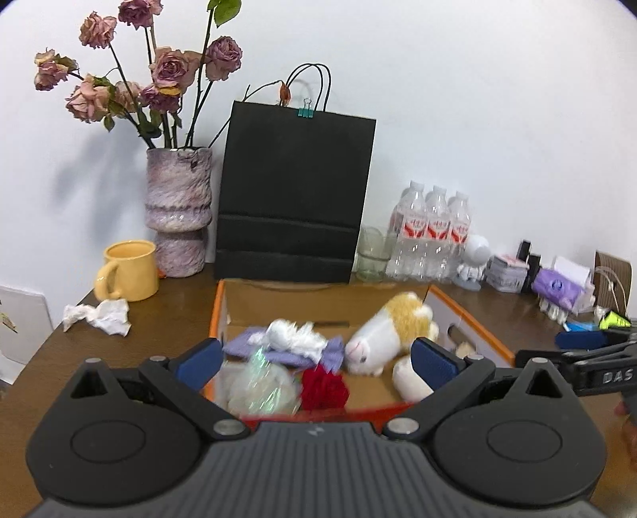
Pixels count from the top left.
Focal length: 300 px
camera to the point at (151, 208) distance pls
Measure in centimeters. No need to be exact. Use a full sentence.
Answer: From the lens, the point at (151, 208) is about 47 cm away.
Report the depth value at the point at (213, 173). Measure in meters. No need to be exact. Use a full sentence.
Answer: The depth of the point at (213, 173) is 0.55 m.
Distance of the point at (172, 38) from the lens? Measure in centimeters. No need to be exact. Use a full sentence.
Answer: The distance from the camera to the point at (172, 38) is 43 cm.
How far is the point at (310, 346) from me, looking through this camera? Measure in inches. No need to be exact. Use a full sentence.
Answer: Measured from the camera, the point at (310, 346) is 13 in away.
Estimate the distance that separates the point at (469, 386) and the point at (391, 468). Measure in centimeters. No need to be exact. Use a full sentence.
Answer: A straight line from the point at (469, 386) to the point at (391, 468) would be 4 cm long.
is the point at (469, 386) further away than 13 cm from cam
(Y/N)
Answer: N
